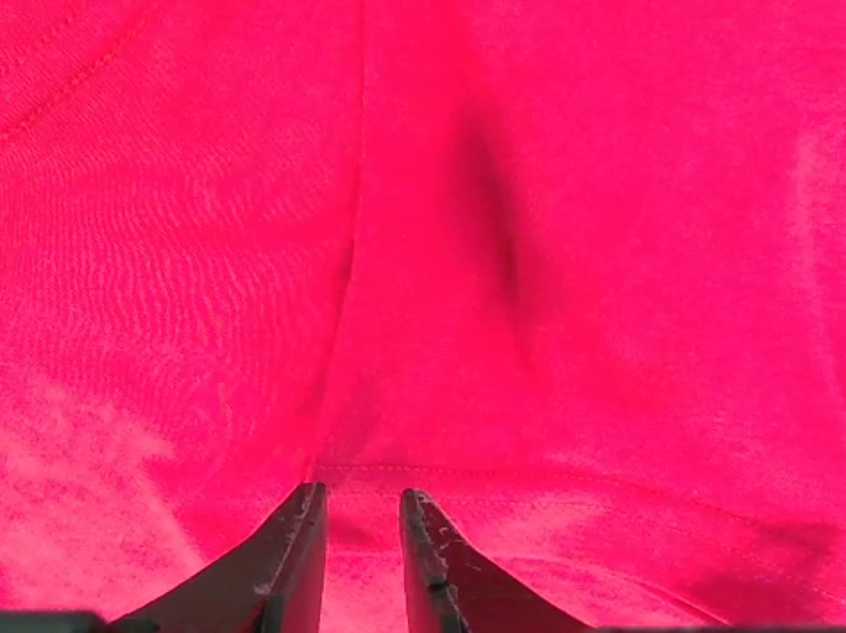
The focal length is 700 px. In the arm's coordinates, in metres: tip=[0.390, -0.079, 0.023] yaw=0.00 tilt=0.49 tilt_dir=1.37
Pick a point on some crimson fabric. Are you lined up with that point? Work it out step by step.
Crimson fabric: at (569, 260)
Spot straight below the gripper: (359, 492)
Error right in the picture ≈ 0.041 m
Error up in the picture ≈ 0.052 m
Picture right, in the arm's axes = (cos(yaw), sin(yaw)) = (cos(0.00), sin(0.00)) = (1.000, 0.000)
Picture up, in the arm's axes = (-sin(yaw), cos(yaw)) = (0.000, 1.000)
Move = error right · picture right + error up · picture up = 0.041 · (1.000, 0.000) + 0.052 · (0.000, 1.000) = (0.041, 0.052) m
Target = tip + move = (0.390, -0.079) + (0.041, 0.052) = (0.431, -0.027) m
Length of the move = √(0.041² + 0.052²) = 0.066 m
Lined up (within 0.02 m)? 0.066 ≥ 0.02, so no
